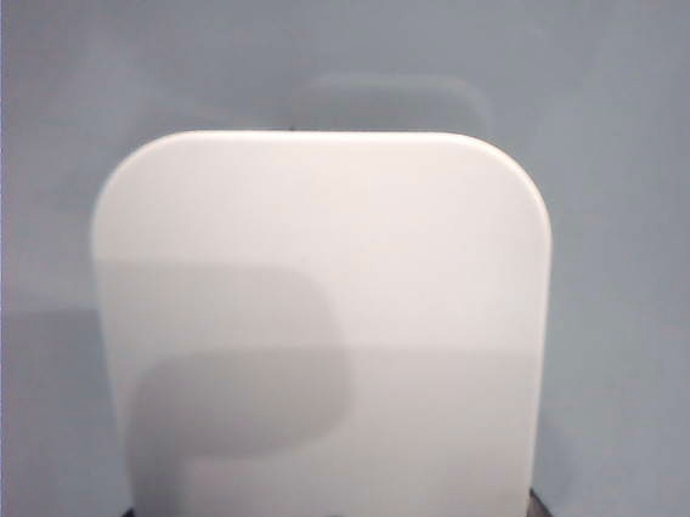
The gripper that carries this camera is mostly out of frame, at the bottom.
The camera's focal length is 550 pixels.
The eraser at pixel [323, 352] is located 1.2 in from the end effector's fingertips.
